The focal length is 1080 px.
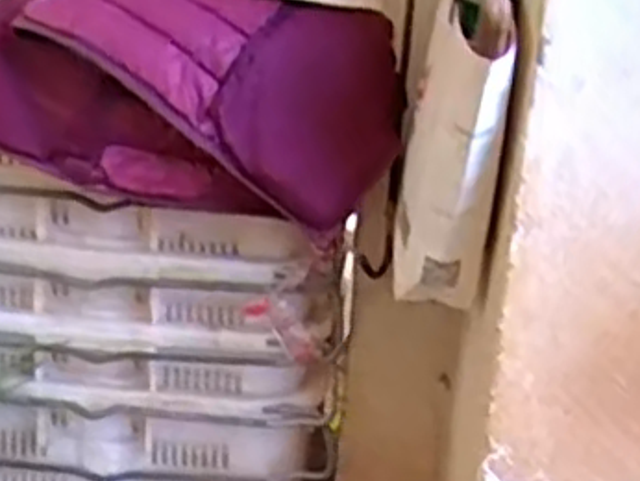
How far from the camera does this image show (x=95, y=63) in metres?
1.008

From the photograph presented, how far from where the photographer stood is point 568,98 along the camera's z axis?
35.65 inches

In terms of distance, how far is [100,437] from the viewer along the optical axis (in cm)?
122.3

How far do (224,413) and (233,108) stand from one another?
355 mm

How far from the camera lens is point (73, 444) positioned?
1225mm

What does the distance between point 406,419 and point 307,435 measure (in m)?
0.193

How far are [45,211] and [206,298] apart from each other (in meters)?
0.192

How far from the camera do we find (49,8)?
100.6 centimetres

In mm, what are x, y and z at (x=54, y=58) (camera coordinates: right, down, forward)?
(-248, -171, 1020)

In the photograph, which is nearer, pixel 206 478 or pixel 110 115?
pixel 110 115

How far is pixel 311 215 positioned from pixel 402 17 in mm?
236

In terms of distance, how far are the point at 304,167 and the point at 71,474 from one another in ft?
1.603

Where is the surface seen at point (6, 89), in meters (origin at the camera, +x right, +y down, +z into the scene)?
(-0.300, -0.144, 1.045)

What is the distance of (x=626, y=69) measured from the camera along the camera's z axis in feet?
3.042

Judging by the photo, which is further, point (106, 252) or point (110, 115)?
point (106, 252)

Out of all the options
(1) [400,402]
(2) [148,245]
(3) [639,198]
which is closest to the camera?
(3) [639,198]

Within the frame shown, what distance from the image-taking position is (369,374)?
1.380m

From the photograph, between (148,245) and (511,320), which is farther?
(148,245)

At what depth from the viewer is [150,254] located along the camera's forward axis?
3.788 feet

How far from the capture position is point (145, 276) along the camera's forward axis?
116.0 centimetres

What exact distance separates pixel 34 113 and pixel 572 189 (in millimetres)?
516

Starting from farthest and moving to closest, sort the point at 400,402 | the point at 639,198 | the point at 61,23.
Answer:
1. the point at 400,402
2. the point at 61,23
3. the point at 639,198

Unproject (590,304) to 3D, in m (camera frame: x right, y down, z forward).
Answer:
(0.238, 0.056, 0.937)
